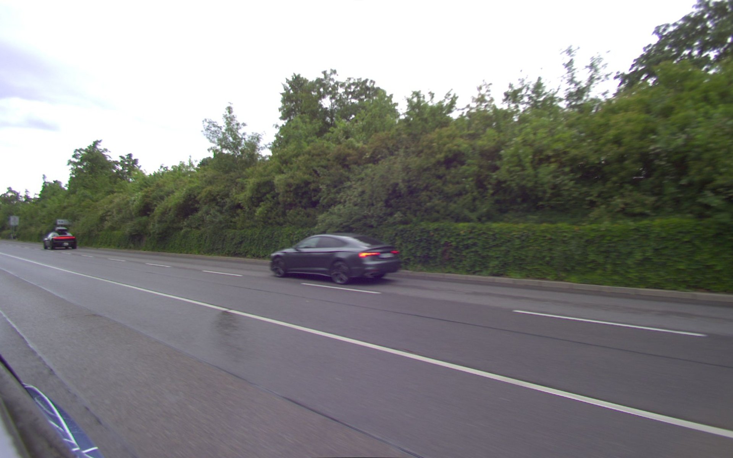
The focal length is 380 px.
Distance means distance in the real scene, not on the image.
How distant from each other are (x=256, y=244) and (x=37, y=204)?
76.9 meters

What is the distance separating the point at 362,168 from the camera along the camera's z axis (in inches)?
637

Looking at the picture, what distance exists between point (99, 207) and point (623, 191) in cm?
4643

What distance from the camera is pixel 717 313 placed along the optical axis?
254 inches

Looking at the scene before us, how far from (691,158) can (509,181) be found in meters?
4.12

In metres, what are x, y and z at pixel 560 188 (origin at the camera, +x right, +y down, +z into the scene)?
(5.62, -1.07, 10.72)

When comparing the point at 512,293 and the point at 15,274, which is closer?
the point at 512,293

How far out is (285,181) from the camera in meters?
18.4

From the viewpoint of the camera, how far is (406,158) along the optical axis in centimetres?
1492

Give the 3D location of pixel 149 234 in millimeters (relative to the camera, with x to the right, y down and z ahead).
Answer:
(-15917, 472, 28646)

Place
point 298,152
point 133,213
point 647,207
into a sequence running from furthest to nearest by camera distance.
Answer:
point 133,213 → point 298,152 → point 647,207

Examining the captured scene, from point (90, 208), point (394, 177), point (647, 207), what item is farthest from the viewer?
point (90, 208)

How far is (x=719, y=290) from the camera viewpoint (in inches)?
307

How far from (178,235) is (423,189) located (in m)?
19.0

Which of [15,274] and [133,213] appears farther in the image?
[133,213]

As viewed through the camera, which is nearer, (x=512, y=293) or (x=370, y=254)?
(x=512, y=293)

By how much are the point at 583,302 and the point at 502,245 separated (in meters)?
3.56

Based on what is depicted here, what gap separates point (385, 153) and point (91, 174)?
52256mm

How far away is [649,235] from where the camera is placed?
881 centimetres

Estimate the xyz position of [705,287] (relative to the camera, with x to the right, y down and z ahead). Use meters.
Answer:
(7.23, 1.21, 7.98)

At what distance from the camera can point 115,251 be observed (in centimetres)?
3210

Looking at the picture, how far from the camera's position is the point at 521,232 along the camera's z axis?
35.3ft

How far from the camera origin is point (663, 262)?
8.47m
